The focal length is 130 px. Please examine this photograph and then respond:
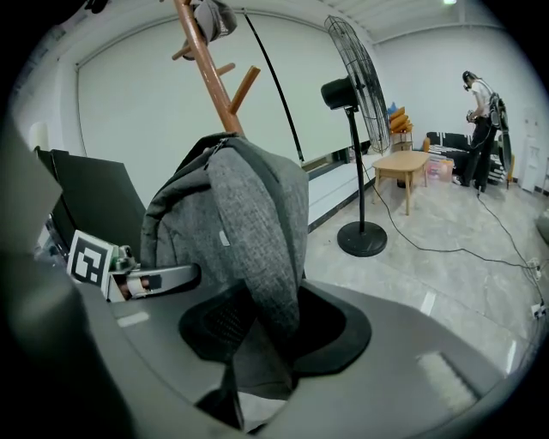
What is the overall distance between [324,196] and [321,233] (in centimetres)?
37.1

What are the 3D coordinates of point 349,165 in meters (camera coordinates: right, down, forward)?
(1.049, -0.747, 1.635)

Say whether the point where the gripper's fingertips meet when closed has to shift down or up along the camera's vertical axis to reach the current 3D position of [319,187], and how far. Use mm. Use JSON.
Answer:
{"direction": "up", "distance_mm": 376}

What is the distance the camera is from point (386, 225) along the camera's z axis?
3.219 feet

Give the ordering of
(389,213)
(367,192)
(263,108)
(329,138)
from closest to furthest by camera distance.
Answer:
1. (263,108)
2. (389,213)
3. (329,138)
4. (367,192)

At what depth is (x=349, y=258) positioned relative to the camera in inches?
34.85

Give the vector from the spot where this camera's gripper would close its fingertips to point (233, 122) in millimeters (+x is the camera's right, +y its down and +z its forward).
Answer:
(-71, -229, 95)

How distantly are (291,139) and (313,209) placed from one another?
0.711 metres

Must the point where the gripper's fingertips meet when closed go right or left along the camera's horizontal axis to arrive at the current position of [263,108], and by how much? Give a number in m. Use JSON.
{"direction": "left", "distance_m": 0.099}

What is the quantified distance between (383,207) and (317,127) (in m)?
1.142

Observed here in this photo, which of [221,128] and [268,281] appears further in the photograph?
[221,128]

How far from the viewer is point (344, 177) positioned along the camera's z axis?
139.4cm

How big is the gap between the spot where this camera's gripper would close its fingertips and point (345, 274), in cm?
90.8

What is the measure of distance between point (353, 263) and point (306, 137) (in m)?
1.228

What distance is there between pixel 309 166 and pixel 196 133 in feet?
3.931

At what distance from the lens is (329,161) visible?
170.2 cm

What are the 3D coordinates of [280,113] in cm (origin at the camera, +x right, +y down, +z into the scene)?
(3.6, -94.0, 99.0)

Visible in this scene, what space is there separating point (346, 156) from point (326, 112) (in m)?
0.669

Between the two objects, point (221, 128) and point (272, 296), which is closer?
point (272, 296)

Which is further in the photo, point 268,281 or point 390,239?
point 390,239

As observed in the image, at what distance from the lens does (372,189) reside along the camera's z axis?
5.203 ft

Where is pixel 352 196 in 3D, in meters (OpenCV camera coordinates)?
(0.967, -0.261, 1.502)

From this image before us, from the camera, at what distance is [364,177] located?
1564 millimetres

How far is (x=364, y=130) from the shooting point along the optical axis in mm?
1561

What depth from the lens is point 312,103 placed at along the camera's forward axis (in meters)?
1.075

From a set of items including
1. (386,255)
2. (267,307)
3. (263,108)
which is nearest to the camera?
(267,307)

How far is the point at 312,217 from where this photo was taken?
125.0 centimetres
